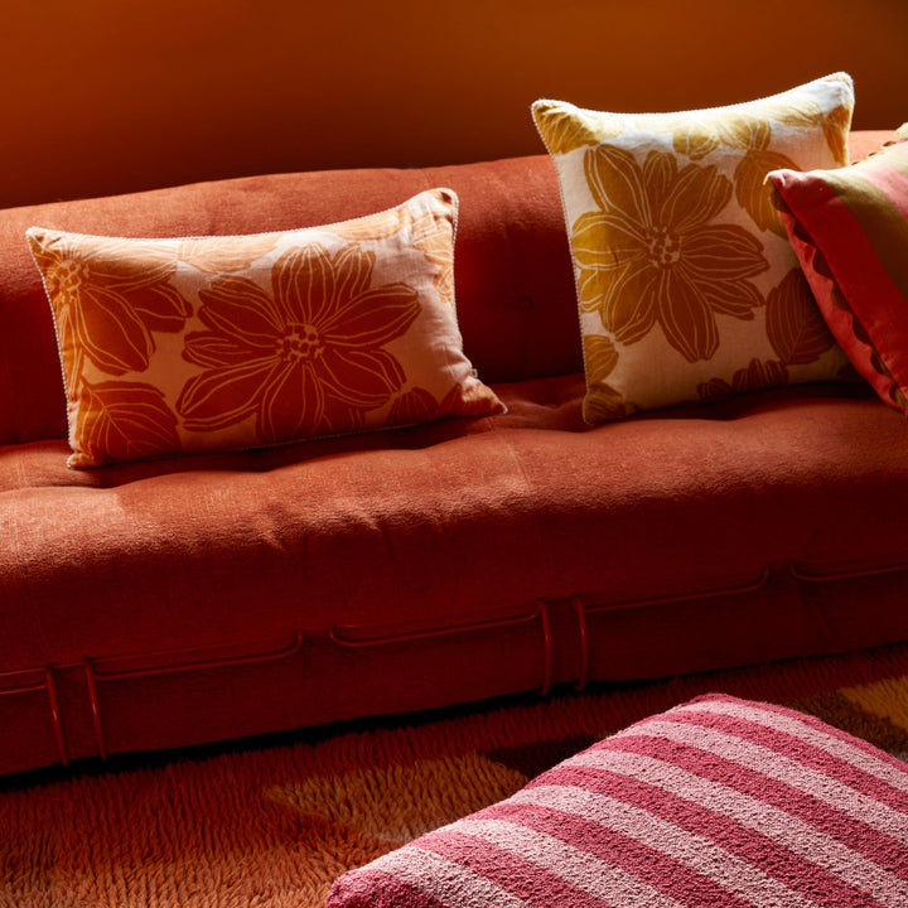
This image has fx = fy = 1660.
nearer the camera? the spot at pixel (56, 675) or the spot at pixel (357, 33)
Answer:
the spot at pixel (56, 675)
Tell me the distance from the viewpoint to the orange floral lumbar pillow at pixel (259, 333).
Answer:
7.7 feet
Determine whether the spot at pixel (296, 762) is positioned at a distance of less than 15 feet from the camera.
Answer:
yes
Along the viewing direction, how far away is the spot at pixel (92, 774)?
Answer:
7.1 feet
